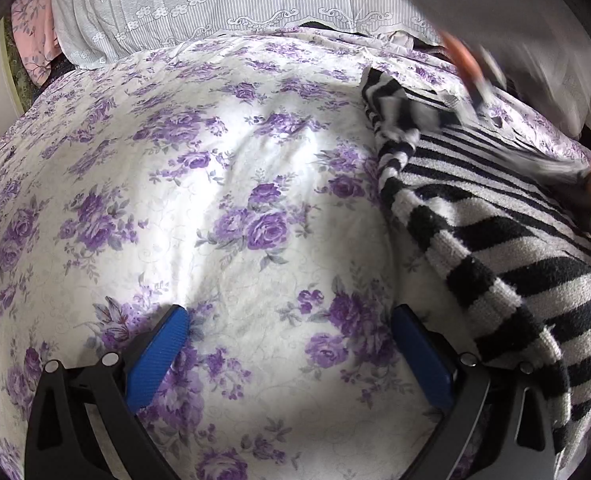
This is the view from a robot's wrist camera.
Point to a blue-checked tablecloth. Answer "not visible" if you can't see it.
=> not visible
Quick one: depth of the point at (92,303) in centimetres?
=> 8.2 cm
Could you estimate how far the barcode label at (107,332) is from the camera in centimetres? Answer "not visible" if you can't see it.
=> not visible
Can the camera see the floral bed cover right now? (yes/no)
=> yes
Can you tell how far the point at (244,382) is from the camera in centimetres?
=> 8.0 cm
